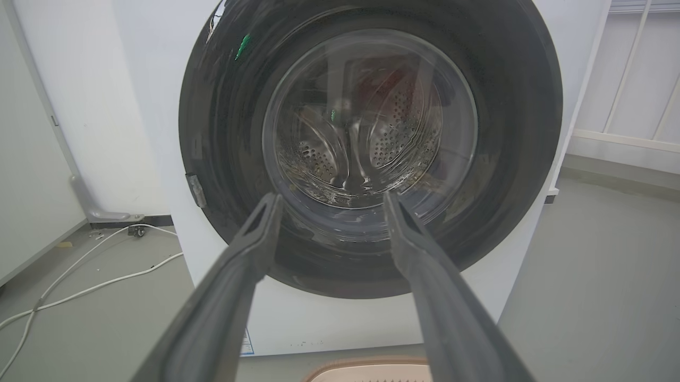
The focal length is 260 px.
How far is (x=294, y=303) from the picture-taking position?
48.0 centimetres

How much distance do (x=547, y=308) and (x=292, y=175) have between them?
0.76 metres

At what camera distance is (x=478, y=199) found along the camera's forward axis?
0.38 metres

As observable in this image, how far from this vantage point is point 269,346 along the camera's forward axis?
53.1 centimetres

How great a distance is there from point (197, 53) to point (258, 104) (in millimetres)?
83

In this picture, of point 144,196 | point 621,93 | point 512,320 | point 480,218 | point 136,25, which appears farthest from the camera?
point 621,93

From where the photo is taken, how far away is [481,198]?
38.3 centimetres

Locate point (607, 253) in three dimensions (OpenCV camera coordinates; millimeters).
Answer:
(909, 246, 835)

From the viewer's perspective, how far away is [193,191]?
1.108 ft

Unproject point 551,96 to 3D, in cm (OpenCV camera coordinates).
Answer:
(25.9, -10.4, 30.8)

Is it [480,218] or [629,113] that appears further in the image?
[629,113]

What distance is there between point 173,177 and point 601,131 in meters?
2.06

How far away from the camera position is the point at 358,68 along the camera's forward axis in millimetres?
343

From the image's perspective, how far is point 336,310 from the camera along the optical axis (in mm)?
497

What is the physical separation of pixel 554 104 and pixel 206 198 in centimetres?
46.0

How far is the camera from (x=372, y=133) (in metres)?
0.41

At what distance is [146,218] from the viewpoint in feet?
3.40

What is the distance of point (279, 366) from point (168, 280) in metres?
0.48

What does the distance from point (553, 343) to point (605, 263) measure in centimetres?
43.8

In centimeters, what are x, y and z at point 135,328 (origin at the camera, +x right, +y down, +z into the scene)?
(-52.1, 37.8, 64.0)

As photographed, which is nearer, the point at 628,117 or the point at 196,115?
the point at 196,115

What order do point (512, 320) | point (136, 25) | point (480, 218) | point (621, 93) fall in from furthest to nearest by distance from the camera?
1. point (621, 93)
2. point (512, 320)
3. point (480, 218)
4. point (136, 25)

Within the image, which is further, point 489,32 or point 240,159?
point 240,159
